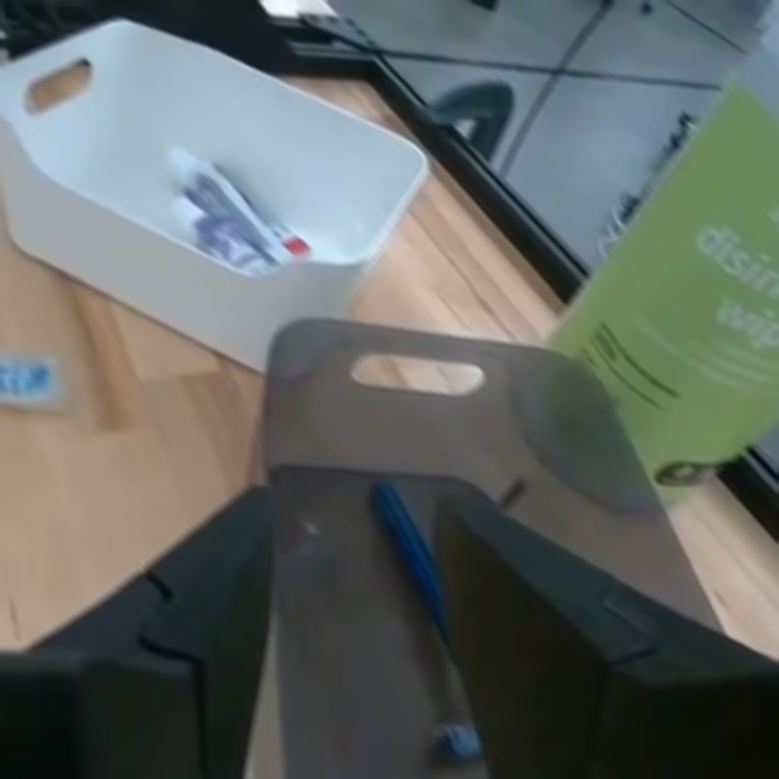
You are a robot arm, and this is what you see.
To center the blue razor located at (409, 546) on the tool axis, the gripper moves 33 mm right and 105 mm down.
